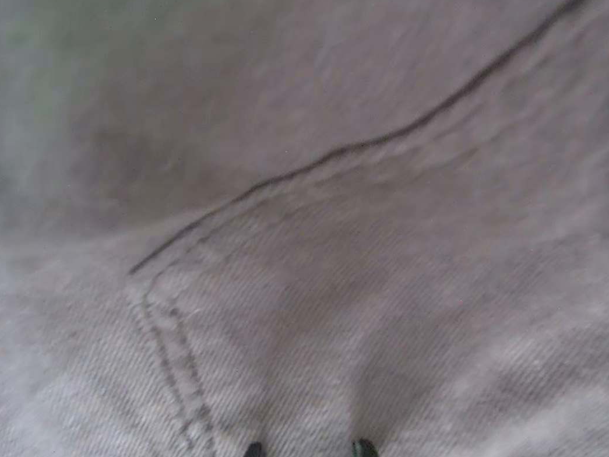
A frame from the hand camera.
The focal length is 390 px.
**Question:** depth from camera for the spot at (310, 204)
In cm, please. Just the number.
**Answer:** 9.1

**Question:** Say how far the spot at (233, 12) is from the spot at (330, 126). In cm, please. Just the number.
**Answer:** 2.8

**Question:** Please determine how far apart the spot at (59, 331) and the spot at (391, 446) are. In cm, please. Just the number.
**Answer:** 9.1

